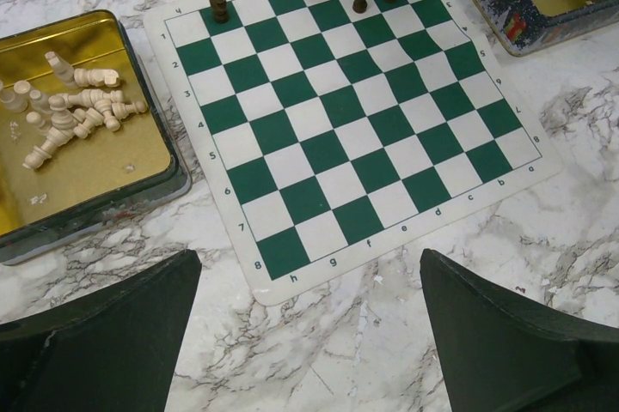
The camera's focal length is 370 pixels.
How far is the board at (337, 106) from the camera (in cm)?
39.5
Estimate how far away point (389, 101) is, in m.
0.381
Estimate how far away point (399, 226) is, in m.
0.346
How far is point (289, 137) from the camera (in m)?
0.361
